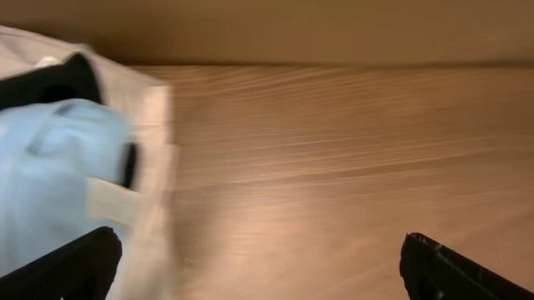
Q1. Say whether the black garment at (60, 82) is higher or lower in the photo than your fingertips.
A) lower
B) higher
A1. B)

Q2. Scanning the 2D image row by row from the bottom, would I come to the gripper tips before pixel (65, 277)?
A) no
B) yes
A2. A)

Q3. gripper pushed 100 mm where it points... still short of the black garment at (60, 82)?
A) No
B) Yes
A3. B)

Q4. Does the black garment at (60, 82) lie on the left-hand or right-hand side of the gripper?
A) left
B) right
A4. A)

